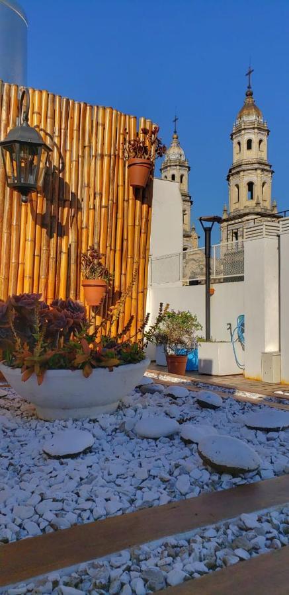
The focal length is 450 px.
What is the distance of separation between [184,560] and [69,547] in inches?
10.4

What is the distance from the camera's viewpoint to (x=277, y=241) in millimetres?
6410

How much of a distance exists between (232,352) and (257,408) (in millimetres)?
4567

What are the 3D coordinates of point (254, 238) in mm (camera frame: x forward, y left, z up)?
(6504, -1579, 851)

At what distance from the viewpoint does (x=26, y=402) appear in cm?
266

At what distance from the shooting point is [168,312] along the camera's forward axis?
7.80 meters

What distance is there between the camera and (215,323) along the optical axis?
8234 millimetres

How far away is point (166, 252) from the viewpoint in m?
12.9

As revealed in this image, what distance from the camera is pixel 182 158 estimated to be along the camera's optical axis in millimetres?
31734

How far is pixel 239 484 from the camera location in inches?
57.7

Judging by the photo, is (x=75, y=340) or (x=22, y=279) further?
(x=22, y=279)

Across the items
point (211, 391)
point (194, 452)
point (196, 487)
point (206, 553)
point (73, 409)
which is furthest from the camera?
point (211, 391)

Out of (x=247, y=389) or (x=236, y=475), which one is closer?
(x=236, y=475)

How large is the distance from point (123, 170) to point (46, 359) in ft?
8.26

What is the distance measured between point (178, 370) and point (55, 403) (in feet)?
13.5

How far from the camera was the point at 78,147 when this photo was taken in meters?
3.83

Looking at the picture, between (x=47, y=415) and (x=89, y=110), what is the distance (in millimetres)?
2738

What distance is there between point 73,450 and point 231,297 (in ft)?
21.2

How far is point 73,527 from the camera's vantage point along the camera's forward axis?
1.15 m

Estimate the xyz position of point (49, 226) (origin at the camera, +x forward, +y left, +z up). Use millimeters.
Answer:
(3695, 778, 581)

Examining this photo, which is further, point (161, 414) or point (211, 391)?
point (211, 391)

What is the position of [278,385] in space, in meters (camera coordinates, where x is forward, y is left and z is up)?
(5.79, -1.71, -1.13)

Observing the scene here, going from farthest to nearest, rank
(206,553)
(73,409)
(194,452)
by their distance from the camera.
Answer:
1. (73,409)
2. (194,452)
3. (206,553)
